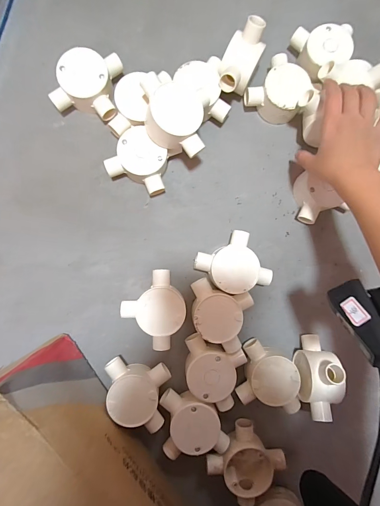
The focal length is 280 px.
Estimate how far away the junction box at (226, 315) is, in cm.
38.5
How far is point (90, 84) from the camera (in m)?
0.351
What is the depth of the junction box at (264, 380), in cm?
39.0
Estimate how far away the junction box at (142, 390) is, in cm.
37.7
